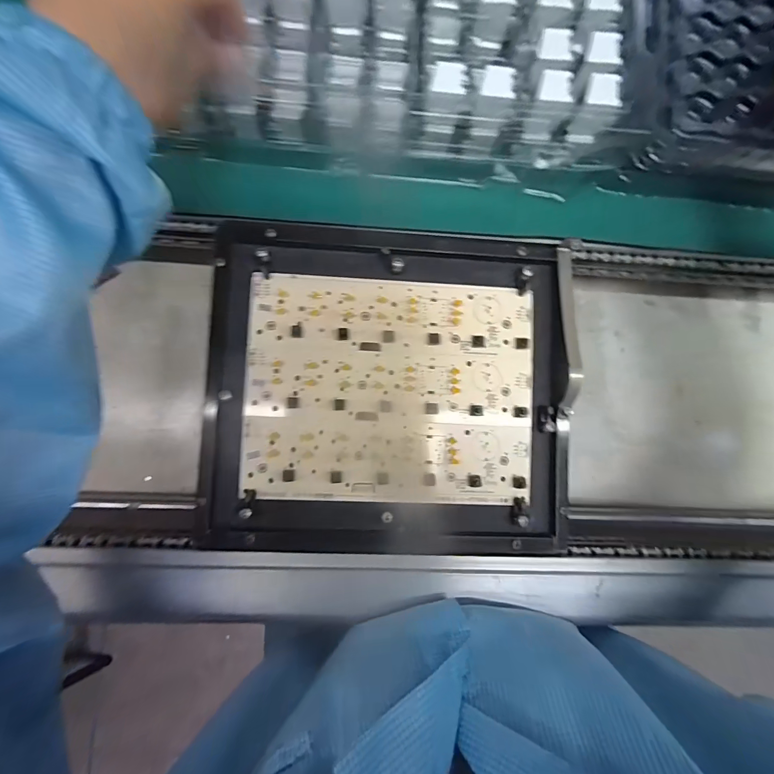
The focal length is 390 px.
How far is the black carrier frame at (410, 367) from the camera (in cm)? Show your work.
Endpoints: (207, 384), (580, 384)
True size ≈ 27.7 cm
Size in the image = 580 - 207 = 373 px
Depth = focal length · true size / size in the image = 390 · 27.7 / 373 = 29.0 cm
